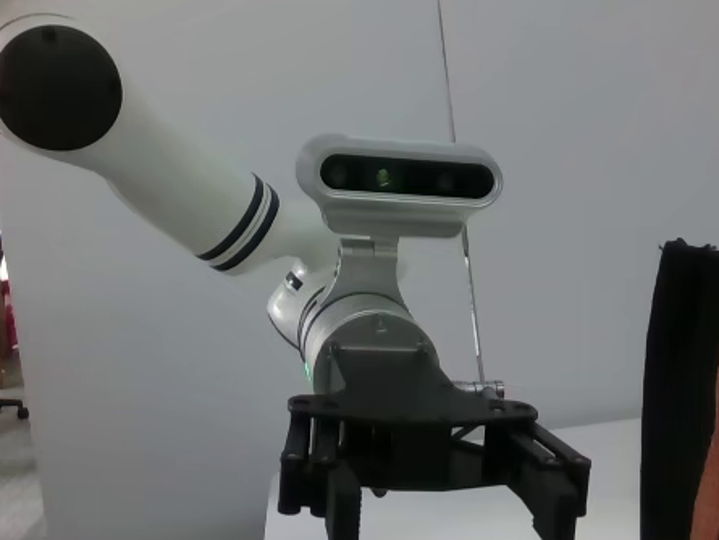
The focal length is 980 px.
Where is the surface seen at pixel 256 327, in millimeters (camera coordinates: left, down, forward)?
(89, 50, 846)

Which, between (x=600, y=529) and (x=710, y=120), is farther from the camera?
(x=710, y=120)

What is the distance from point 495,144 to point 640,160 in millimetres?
128

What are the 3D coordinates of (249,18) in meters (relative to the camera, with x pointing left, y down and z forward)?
(0.092, -0.211, 0.821)

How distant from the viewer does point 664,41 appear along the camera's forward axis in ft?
2.770

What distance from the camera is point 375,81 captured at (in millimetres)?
833

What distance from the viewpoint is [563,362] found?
2.827 ft

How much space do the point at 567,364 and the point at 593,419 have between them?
0.180 feet

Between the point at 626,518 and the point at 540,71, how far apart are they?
38.9 centimetres

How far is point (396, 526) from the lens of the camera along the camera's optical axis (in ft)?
2.209

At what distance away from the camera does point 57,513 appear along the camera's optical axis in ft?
2.810

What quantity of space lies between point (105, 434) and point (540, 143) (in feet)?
1.484

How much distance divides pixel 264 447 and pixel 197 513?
8.1 cm

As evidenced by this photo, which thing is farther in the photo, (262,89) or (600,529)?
(262,89)

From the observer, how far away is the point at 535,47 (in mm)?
839

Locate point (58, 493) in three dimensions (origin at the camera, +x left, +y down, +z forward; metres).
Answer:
(0.259, 0.193, 0.855)

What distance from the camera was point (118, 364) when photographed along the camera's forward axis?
2.774 feet

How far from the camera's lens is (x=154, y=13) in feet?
2.678

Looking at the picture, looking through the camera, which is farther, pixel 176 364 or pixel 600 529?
pixel 176 364

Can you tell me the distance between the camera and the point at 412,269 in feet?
2.789

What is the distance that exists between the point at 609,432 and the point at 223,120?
42.0 centimetres
